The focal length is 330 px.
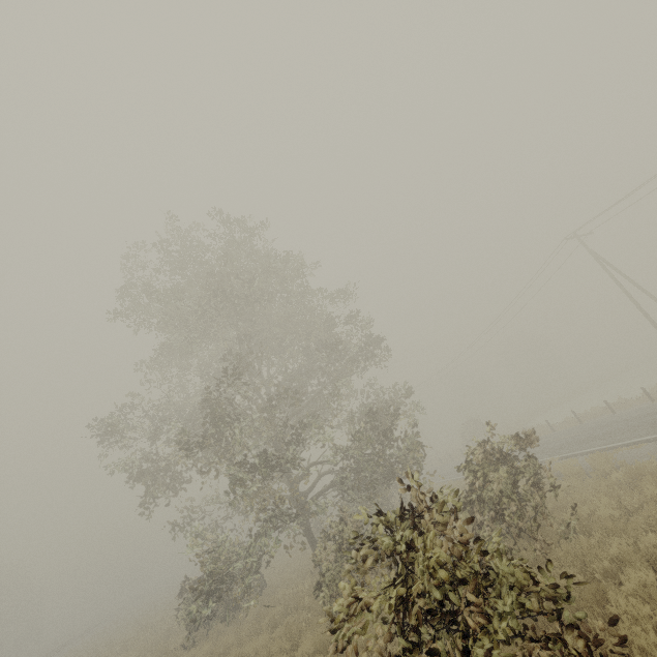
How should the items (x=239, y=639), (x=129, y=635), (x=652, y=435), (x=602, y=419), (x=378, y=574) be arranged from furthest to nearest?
(x=129, y=635) → (x=602, y=419) → (x=652, y=435) → (x=239, y=639) → (x=378, y=574)

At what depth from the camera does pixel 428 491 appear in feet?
18.9

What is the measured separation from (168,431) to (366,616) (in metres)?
16.1

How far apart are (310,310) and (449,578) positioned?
1668 centimetres

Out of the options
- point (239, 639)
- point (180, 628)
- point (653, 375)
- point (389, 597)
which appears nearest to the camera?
point (389, 597)

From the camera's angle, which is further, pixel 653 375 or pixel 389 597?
pixel 653 375

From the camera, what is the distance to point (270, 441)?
17.6m

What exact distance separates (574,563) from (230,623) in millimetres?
15101

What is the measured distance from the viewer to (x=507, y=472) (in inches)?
349

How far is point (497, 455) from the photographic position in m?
9.45

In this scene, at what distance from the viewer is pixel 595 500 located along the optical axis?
966cm

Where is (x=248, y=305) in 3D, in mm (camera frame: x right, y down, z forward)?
(-4003, -1129, 16464)

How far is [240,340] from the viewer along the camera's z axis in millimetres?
16622

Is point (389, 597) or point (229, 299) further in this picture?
point (229, 299)

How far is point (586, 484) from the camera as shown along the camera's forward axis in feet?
37.3

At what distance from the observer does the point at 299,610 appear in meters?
11.8

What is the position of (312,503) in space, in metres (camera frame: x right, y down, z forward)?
(-0.70, 7.48, 14.17)

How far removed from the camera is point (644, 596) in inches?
208

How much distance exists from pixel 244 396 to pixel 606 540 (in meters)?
13.0

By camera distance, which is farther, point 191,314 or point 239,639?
point 191,314
